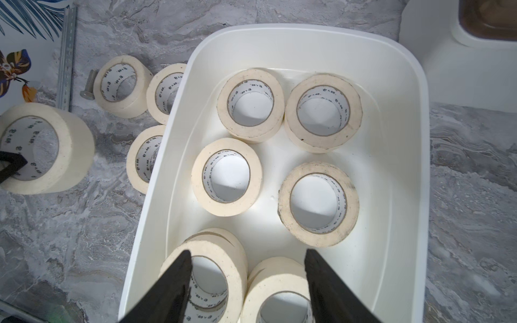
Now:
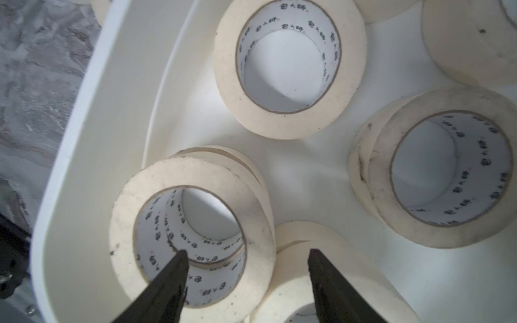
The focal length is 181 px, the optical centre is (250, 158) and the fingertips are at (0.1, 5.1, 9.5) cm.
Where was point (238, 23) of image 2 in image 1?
[200, 167]
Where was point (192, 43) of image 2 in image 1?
[180, 182]
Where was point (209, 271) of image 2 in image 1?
[216, 311]
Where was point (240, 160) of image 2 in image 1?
[217, 234]
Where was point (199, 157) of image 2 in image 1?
[194, 240]
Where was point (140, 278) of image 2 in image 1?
out of view
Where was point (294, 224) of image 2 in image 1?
[262, 262]
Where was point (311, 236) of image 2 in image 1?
[267, 264]
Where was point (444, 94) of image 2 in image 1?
[299, 169]
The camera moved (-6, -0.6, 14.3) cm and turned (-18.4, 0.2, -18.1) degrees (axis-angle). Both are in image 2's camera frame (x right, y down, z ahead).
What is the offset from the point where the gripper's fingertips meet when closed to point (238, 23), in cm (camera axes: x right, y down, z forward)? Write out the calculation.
Same point in image 1: (200, 167)
Lens distortion: small, but non-square pixels can throw off triangulation
Estimated depth ≈ 14.6 cm
Right of the camera ≈ -1.0 cm
Down from the camera ≈ -10.1 cm
Offset = (right, down, depth) − fingertips = (-1.0, -10.1, 14.6) − (0.1, 5.1, 9.5) = (-1.1, -15.2, 5.1) cm
Between the fingers? no
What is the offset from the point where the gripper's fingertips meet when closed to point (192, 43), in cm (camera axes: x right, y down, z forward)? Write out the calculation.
Same point in image 1: (180, 182)
Lens distortion: small, but non-square pixels can throw off triangulation
Estimated depth ≈ 15.5 cm
Right of the camera ≈ -5.0 cm
Down from the camera ≈ -9.1 cm
Offset = (right, down, depth) − fingertips = (-5.0, -9.1, 15.5) − (0.1, 5.1, 9.5) = (-5.1, -14.2, 6.0) cm
Between the fingers? no
